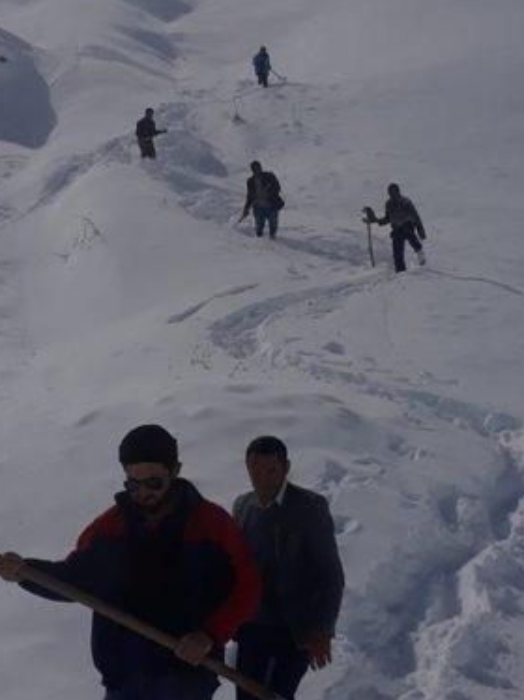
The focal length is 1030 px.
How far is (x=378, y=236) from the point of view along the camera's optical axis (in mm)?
18490

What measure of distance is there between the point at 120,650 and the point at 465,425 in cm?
612

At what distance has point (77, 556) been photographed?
4.49 metres

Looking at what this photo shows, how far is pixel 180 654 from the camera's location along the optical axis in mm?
4194

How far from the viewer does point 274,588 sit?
16.5 feet

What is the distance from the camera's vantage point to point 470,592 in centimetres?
691

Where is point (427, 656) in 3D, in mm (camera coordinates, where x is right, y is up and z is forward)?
(1004, -1840, 6229)

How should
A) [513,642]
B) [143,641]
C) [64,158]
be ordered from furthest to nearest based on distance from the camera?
[64,158] → [513,642] → [143,641]

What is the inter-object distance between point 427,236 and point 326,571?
44.0 ft

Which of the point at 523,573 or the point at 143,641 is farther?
the point at 523,573

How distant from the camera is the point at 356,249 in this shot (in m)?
17.9

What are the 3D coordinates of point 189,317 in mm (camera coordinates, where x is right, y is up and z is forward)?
(-957, 451, 13865)

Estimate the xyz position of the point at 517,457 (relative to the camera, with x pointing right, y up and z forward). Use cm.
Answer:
(235, -98, 937)

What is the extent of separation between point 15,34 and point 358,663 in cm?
3484

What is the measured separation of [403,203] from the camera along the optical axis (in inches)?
617

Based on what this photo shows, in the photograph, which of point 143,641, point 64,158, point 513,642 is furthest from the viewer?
point 64,158

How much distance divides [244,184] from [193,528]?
18.5m

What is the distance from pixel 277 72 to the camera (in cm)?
3184

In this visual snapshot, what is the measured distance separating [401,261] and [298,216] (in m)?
4.78

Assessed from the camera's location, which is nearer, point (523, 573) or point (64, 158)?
point (523, 573)

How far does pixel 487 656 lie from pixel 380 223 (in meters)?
11.3

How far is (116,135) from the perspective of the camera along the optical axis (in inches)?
1024
